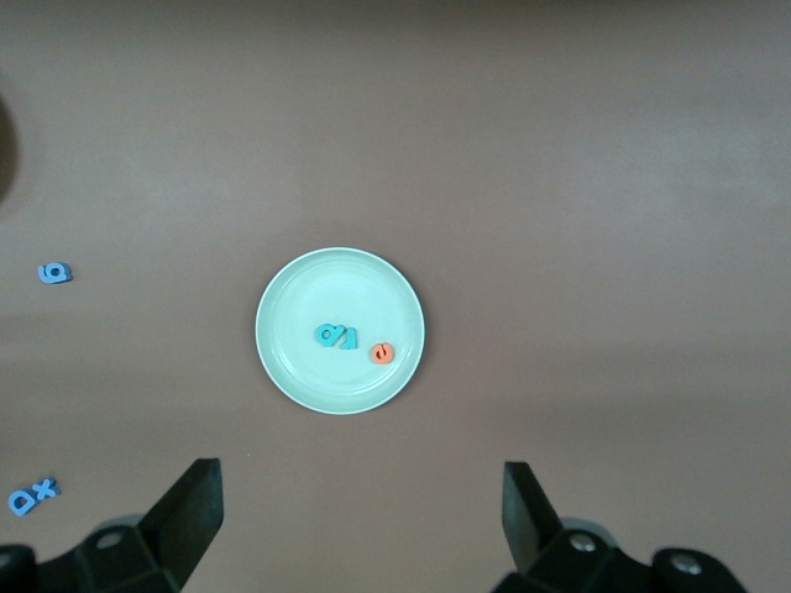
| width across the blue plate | 20 cm |
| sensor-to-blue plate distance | 58 cm |
